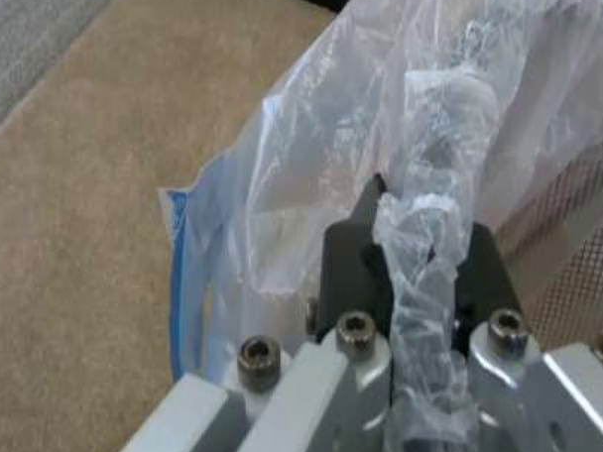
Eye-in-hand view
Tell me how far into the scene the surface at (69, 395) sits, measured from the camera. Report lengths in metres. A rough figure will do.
I'd estimate 0.47 m.
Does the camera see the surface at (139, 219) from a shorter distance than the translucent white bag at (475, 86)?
No.
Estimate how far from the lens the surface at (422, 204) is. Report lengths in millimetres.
That's 104 mm.
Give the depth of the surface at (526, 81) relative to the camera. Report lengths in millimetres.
138 mm, roughly.
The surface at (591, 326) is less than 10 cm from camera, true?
No.
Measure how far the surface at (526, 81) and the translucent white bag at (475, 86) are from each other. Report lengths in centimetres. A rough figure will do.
It's about 4 cm.
